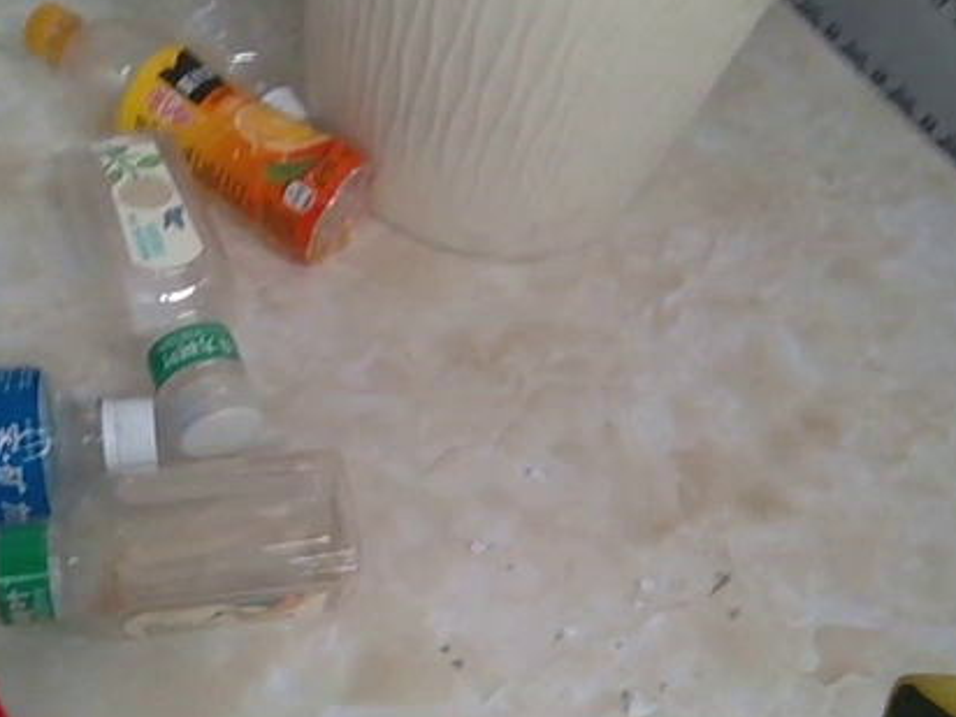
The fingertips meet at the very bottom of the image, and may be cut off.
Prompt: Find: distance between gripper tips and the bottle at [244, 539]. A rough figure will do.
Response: 10 inches

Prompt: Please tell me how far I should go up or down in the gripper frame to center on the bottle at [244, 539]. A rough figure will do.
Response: down 5 inches

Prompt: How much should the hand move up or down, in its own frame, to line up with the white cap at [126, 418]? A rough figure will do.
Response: down 4 inches

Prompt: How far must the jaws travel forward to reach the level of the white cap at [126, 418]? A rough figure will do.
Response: 10 inches

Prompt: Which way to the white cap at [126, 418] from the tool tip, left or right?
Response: left

